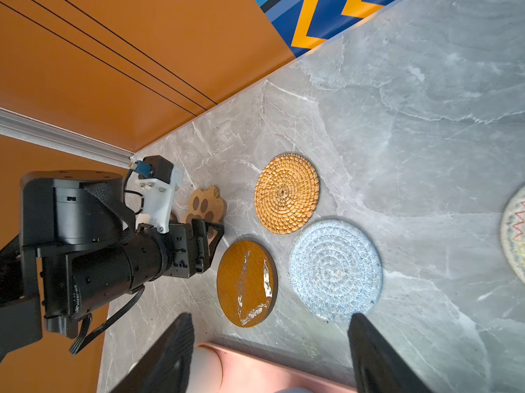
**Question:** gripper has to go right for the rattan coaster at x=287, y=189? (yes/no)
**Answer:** Yes.

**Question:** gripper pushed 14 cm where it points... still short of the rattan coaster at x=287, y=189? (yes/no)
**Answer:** Yes.

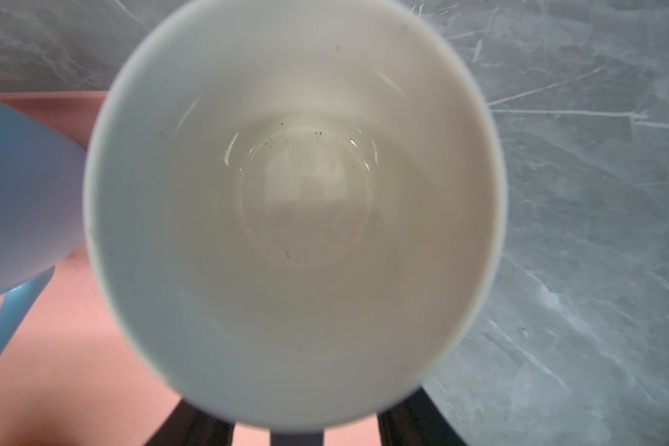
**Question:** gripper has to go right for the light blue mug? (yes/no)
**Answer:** No.

